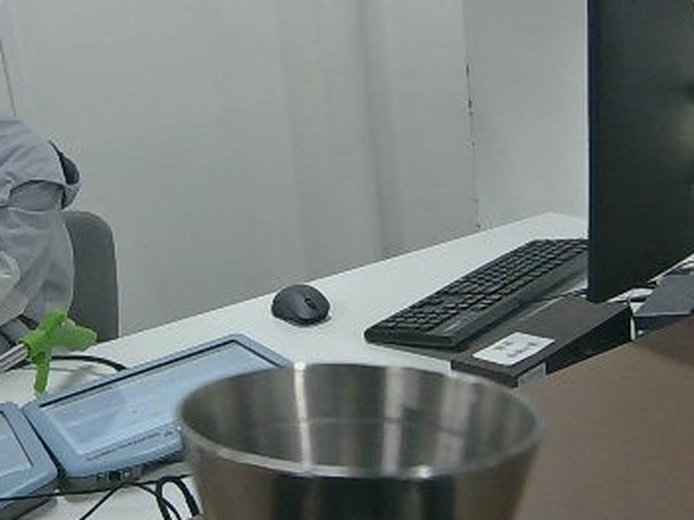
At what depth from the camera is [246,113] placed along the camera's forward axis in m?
2.740

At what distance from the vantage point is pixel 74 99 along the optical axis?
2.442m

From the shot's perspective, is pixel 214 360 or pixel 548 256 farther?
pixel 548 256

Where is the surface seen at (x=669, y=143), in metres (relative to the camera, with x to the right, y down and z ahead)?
(0.320, -0.117, 0.943)

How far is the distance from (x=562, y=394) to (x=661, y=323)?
31.7cm

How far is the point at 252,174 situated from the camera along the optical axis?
2.784 meters

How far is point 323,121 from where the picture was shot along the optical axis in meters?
2.687

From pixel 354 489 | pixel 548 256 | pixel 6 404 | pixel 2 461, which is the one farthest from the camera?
pixel 548 256

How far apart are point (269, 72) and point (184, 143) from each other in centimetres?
35.2

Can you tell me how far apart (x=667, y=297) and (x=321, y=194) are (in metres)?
1.770

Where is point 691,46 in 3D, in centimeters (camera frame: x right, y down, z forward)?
(34.4, -21.5, 95.1)

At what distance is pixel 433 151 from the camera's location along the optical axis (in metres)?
2.458

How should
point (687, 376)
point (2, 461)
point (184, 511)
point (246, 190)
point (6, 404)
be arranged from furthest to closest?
point (246, 190) → point (6, 404) → point (2, 461) → point (184, 511) → point (687, 376)

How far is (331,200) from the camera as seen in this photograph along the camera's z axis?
2.744 meters

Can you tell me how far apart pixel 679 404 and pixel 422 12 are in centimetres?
178.1

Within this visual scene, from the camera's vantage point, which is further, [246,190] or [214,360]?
[246,190]

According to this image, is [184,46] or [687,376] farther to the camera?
[184,46]

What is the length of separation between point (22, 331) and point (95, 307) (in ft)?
1.302

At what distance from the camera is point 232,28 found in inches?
105.27

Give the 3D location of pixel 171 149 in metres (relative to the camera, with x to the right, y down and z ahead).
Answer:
(-0.509, -0.320, 2.624)

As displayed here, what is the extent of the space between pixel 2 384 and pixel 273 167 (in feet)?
5.677

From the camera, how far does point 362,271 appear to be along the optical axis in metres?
1.510

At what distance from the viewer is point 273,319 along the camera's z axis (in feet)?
4.387
